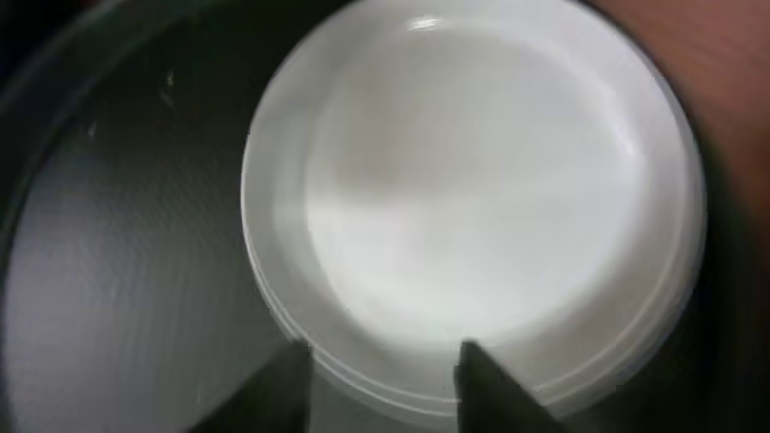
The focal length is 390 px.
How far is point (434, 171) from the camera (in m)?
0.183
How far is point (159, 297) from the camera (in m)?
0.186
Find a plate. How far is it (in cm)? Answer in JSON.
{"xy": [483, 191], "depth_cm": 18.0}
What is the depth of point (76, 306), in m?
0.189
